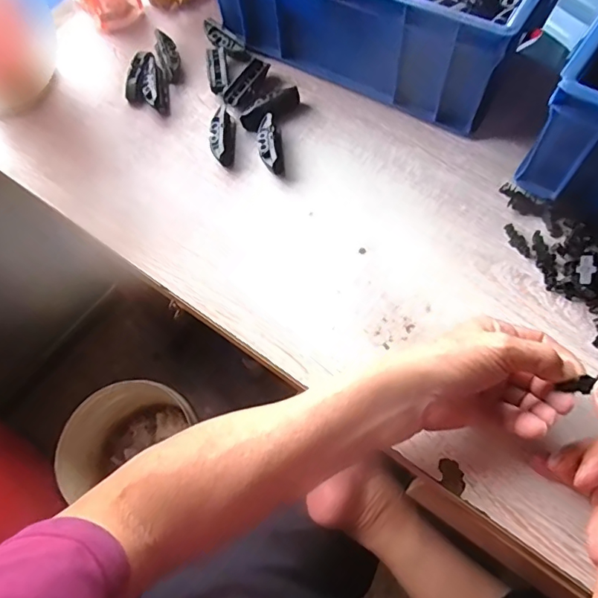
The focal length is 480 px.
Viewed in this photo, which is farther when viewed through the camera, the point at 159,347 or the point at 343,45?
the point at 159,347

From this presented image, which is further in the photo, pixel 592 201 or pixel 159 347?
pixel 159 347

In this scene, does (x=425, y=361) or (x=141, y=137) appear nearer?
(x=425, y=361)

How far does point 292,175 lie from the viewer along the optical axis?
499 millimetres

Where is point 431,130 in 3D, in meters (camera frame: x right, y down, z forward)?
(0.140, -0.179, 0.513)

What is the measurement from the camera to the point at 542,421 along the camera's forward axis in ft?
1.06

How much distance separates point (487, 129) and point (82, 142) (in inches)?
17.64

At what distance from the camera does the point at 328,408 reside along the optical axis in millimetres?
339

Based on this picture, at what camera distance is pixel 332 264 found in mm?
456

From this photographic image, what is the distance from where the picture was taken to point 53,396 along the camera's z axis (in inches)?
46.21

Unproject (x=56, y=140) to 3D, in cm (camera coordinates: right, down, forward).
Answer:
(-27.5, -17.9, 54.7)

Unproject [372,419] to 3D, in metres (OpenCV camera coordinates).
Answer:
(0.051, 0.084, 0.338)

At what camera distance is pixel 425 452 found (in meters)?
0.38

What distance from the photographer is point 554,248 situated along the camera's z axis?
43.5 cm

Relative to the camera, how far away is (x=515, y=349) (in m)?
0.32

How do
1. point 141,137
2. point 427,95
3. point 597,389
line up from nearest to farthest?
point 597,389, point 427,95, point 141,137

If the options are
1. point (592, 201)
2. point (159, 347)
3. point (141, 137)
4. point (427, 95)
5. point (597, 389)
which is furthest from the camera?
point (159, 347)

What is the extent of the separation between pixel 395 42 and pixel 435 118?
0.289ft

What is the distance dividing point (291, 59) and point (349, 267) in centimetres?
27.4

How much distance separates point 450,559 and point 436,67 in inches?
19.71

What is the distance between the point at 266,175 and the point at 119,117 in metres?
0.20

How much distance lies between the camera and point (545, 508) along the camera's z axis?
36.8cm

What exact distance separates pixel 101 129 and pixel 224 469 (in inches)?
16.41
